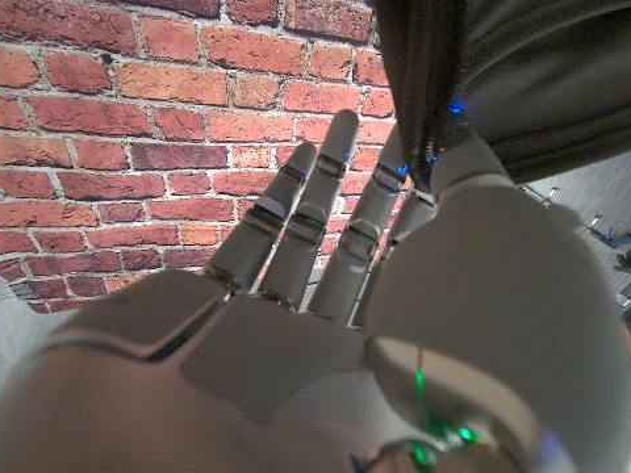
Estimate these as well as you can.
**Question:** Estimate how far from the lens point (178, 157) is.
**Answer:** 27.0 inches from the camera.

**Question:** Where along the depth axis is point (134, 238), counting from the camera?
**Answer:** About 30.9 inches from the camera.

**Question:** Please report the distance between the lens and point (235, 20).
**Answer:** Roughly 22.3 inches from the viewpoint.

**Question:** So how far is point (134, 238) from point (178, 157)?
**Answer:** Close to 9.6 inches.

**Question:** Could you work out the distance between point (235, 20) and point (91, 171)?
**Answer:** I'd say 16.3 inches.

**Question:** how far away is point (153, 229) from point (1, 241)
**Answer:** About 11.4 inches, straight-line.

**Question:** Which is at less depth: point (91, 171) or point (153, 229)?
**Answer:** That would be point (91, 171).

